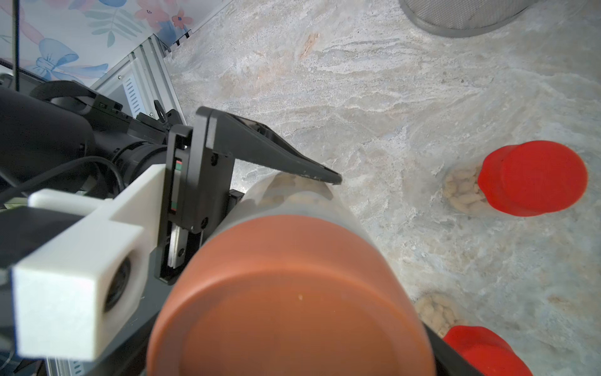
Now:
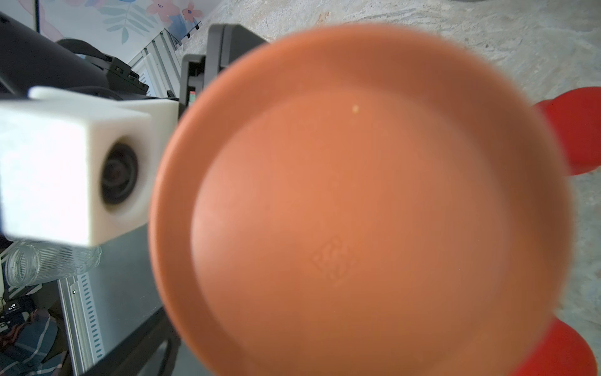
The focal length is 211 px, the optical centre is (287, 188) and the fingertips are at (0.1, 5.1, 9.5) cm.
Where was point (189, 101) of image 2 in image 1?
[175, 170]
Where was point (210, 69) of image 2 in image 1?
[196, 146]
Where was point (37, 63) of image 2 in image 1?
[22, 131]
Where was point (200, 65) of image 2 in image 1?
[187, 140]
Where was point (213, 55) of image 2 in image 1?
[199, 135]
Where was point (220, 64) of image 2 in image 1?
[205, 145]
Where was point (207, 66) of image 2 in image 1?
[193, 143]
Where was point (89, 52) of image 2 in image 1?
[72, 93]
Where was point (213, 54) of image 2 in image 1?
[199, 134]
